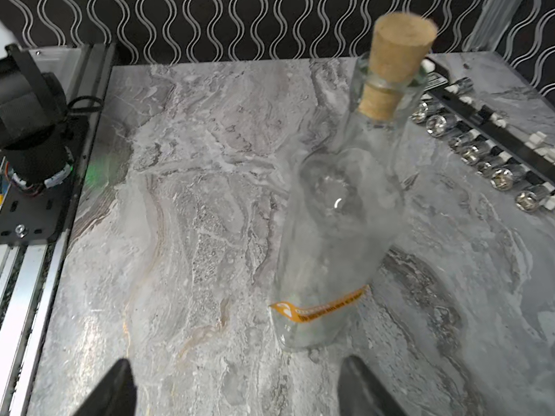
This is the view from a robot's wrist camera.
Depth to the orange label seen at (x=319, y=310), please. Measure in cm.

26.1 cm

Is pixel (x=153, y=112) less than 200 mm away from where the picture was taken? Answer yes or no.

No

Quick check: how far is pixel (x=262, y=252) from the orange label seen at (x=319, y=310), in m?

0.139 m

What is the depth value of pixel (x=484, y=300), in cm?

38.9 cm

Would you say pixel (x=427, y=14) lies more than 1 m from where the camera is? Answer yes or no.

No

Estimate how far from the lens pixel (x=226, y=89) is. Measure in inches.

21.8 in

